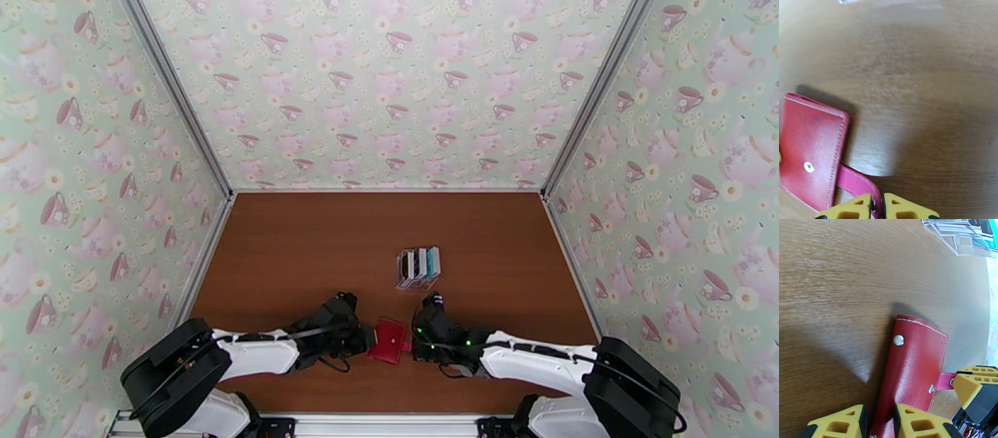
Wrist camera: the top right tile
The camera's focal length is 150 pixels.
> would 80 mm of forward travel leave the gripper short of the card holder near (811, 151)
No.
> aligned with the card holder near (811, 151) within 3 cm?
No.
